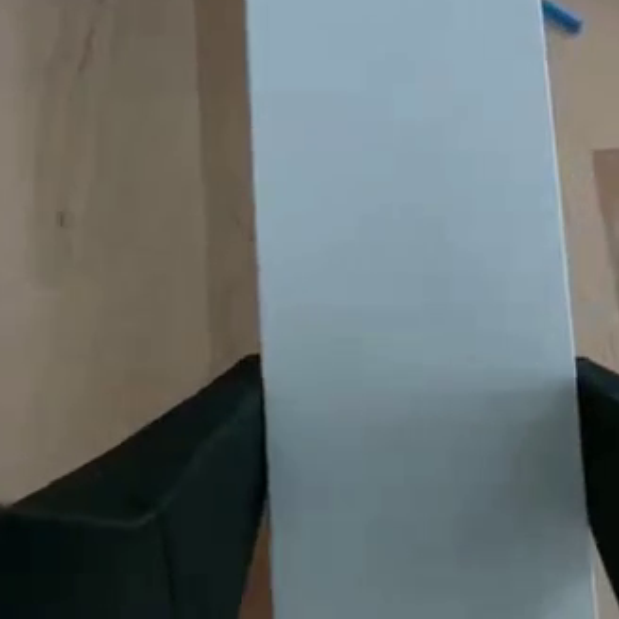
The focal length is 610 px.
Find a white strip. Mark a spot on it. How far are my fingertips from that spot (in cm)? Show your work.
Where the fingertips would meet: at (421, 386), depth: about 10.9 cm
White strip: at (427, 493), depth: about 9.3 cm
Forward = object depth - fingertip depth = 9.3 - 10.9 = -1.6 cm
Right of the fingertips: about -0.1 cm
Down from the fingertips: about 1.4 cm
Straight-line distance = sqrt(forward^2 + right^2 + down^2) = sqrt((-1.6)^2 + (-0.1)^2 + 1.4^2) = 2.1 cm
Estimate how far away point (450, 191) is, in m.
0.09
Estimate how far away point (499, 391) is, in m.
0.09
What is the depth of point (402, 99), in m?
0.09
